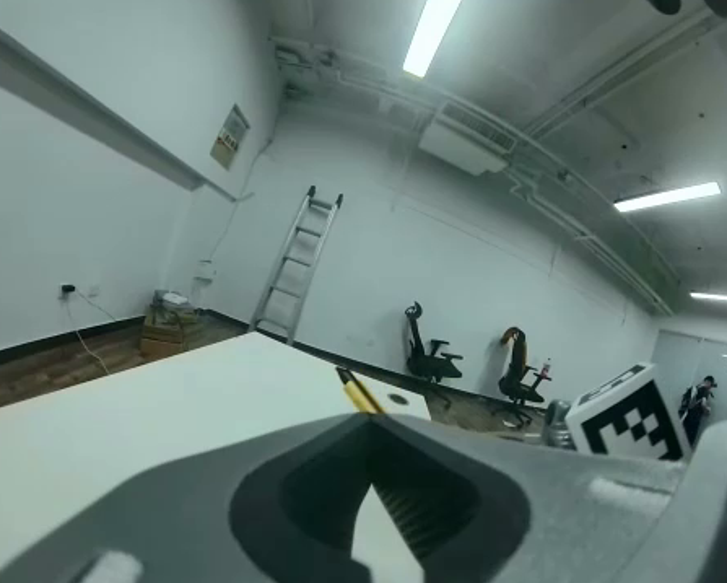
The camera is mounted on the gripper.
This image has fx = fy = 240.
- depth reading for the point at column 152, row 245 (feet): 5.6
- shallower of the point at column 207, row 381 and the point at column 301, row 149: point at column 207, row 381
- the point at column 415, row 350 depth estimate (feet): 9.3
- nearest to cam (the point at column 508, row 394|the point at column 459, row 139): point at column 459, row 139
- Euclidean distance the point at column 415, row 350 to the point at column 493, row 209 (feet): 7.3
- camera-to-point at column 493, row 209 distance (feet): 10.1
